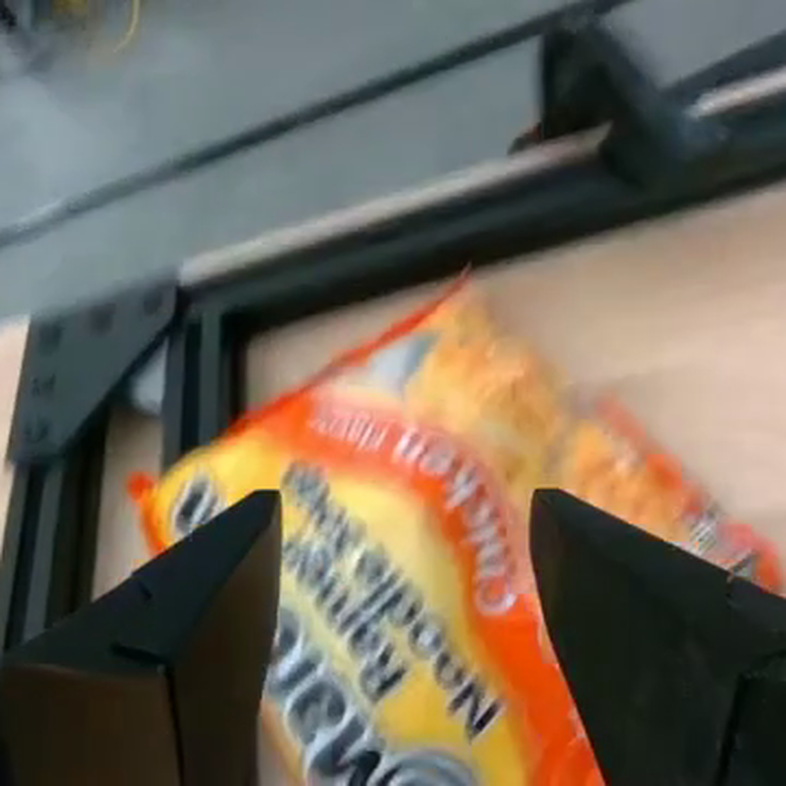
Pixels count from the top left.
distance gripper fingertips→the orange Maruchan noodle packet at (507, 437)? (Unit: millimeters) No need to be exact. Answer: 68
